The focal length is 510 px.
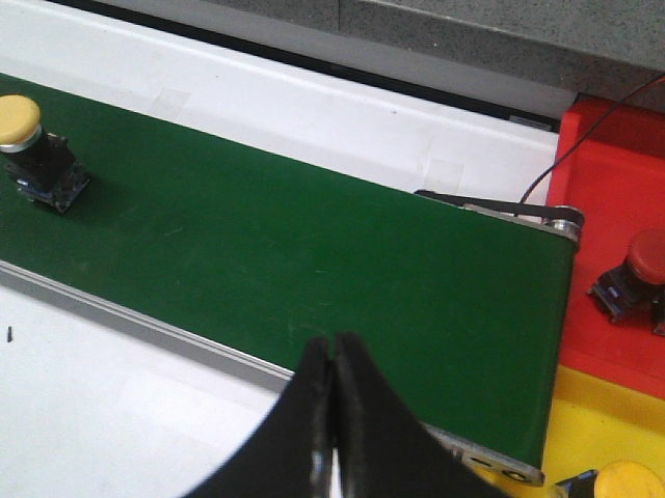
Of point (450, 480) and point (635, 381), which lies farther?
point (635, 381)

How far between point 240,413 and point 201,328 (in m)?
0.079

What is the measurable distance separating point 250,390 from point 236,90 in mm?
301

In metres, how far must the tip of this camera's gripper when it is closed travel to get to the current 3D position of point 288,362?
0.191

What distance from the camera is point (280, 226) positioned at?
349 mm

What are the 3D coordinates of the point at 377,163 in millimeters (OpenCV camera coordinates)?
(44, -67, 465)

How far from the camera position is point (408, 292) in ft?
1.058

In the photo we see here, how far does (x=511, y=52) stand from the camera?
1.377ft

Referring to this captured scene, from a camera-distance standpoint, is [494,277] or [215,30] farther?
[215,30]

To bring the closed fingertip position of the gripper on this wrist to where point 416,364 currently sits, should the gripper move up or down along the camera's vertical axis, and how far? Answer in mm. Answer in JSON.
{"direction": "down", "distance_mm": 42}

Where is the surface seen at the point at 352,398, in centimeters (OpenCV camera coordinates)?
(0.4, 2.7, 8.5)

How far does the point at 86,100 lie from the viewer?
412mm

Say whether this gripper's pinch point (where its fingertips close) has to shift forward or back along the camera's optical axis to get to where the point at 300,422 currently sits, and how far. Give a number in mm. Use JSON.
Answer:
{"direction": "back", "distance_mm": 38}

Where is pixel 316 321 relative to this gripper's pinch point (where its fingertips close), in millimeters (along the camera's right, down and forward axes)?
(-11, 20, 198)

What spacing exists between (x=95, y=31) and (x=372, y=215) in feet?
1.358

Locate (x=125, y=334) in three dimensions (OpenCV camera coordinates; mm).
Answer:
(-152, 73, 384)

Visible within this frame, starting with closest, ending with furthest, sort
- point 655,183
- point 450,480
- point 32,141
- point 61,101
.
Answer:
point 450,480
point 32,141
point 61,101
point 655,183

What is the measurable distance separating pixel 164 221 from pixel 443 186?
23.7 centimetres

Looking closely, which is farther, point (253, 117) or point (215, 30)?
point (215, 30)

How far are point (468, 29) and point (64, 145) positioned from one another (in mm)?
316

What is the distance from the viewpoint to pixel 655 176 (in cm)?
44.5

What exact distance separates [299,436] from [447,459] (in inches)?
0.82

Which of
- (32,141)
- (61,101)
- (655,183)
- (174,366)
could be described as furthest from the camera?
(655,183)

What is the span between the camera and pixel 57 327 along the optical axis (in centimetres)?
38.8

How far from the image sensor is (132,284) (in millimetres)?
328

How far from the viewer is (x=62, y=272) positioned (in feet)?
1.092

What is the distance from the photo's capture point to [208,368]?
1.213 feet
